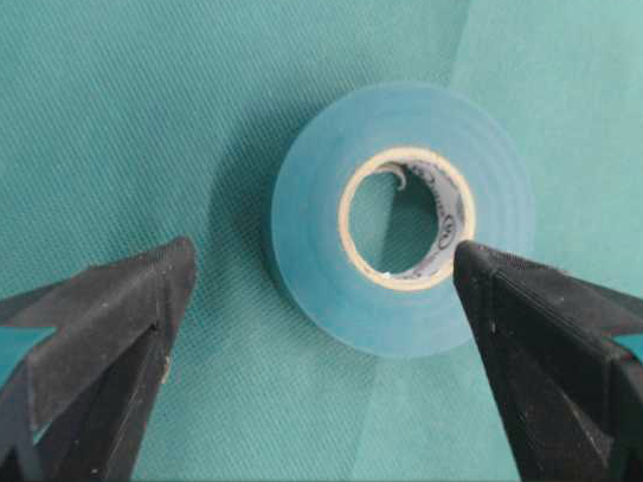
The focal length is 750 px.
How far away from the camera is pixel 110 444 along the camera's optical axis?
0.127 meters

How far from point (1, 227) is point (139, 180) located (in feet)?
0.114

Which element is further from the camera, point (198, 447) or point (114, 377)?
point (198, 447)

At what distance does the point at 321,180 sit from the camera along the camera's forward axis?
180mm

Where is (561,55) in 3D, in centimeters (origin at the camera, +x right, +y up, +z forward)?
(6.9, 5.3, 21.6)

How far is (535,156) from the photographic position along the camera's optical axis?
0.215 meters

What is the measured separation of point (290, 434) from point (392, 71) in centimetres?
10.1

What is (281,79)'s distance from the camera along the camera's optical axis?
0.196 m

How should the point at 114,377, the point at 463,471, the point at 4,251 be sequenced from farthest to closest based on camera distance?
the point at 463,471
the point at 4,251
the point at 114,377

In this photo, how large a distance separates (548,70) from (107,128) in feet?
0.405

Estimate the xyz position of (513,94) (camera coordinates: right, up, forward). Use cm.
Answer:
(5.4, 4.1, 21.2)

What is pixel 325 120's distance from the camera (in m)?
0.179

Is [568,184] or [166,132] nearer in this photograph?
[166,132]

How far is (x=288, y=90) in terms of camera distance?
7.75 inches

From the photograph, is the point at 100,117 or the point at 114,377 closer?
the point at 114,377

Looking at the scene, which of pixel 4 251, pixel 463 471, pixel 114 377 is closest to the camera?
pixel 114 377

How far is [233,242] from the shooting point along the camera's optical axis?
0.194m

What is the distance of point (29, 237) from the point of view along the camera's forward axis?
182 mm

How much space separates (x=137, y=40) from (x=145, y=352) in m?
0.086

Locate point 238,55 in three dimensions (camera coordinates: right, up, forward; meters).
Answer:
(-0.021, 0.048, 0.194)

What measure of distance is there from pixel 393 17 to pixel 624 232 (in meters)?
0.092

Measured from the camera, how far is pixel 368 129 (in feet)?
0.595

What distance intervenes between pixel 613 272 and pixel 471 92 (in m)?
0.068
